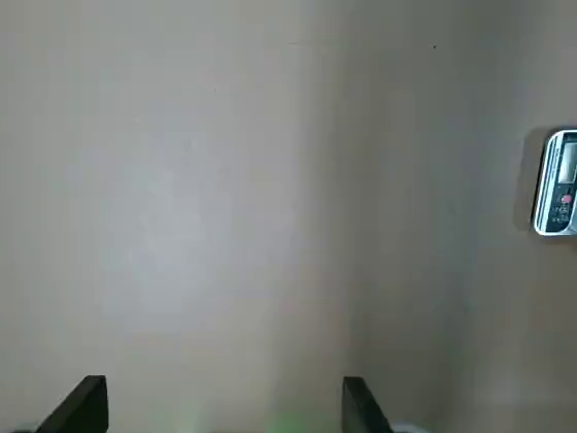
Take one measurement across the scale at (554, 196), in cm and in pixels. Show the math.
Physical size ≈ 14.7 cm
Edge pixels: (554, 133), (554, 235)
Size in pixels = 235 - 133 = 102 px
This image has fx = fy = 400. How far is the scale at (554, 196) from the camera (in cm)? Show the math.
Depth = focal length · physical size / size in pixels = 400 · 14.7 / 102 = 57.6 cm
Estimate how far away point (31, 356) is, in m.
0.681
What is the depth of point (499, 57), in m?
0.536
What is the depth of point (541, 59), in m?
0.535
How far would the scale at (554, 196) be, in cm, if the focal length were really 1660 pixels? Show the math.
Depth = focal length · physical size / size in pixels = 1660 · 14.7 / 102 = 239.2 cm
